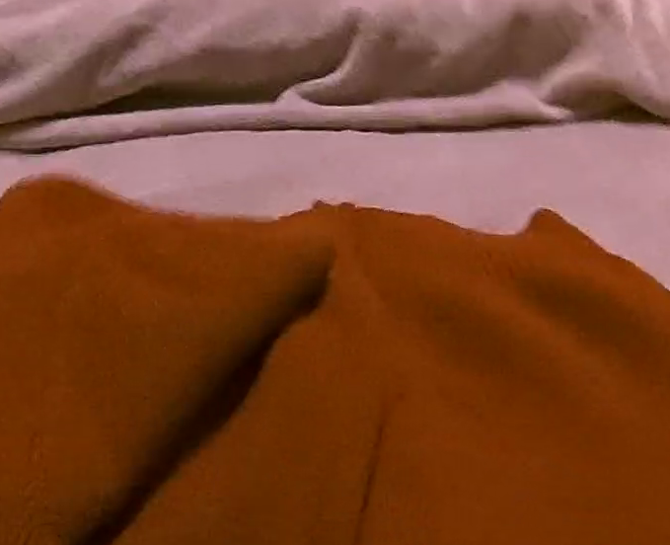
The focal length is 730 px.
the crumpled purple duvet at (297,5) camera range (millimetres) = 504
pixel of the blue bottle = Blue bottle not found.
